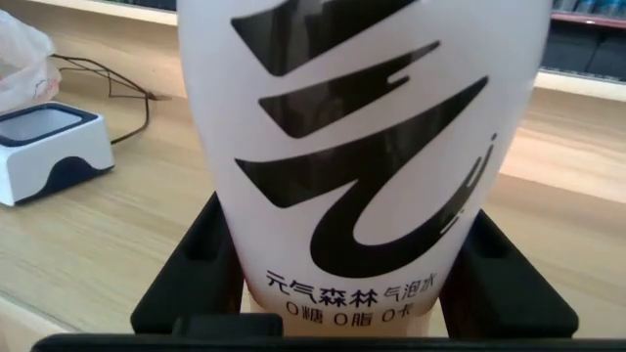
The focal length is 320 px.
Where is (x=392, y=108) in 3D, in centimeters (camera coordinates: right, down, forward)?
(1.3, -1.1, 5.1)

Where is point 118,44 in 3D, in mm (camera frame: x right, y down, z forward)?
(-410, -278, 687)

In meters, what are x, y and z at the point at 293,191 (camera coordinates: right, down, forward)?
(-0.003, 0.003, 0.061)

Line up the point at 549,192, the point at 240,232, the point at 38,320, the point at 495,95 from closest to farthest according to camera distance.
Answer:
the point at 495,95
the point at 240,232
the point at 38,320
the point at 549,192

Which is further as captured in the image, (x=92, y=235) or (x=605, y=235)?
(x=605, y=235)

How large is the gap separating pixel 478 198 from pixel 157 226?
0.282 m

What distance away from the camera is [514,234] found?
1.140ft

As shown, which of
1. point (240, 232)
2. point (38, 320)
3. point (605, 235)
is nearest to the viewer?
point (240, 232)

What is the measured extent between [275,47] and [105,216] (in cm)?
30.9

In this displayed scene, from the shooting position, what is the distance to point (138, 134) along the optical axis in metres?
0.493

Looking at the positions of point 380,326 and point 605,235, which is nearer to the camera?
point 380,326

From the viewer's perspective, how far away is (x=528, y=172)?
46.5cm

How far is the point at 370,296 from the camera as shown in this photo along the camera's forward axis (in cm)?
7.5

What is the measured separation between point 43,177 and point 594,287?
1.713 feet

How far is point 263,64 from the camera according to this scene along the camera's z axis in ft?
0.164

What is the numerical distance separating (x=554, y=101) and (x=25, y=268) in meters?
0.575

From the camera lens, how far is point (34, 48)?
52.6 centimetres

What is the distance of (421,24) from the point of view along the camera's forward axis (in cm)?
4.6

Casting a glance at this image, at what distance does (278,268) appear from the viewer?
0.245 ft

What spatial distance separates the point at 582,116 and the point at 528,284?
470 millimetres

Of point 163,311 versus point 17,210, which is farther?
point 17,210

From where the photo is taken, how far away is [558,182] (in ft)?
1.497

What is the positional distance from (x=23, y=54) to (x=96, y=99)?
12.3 centimetres
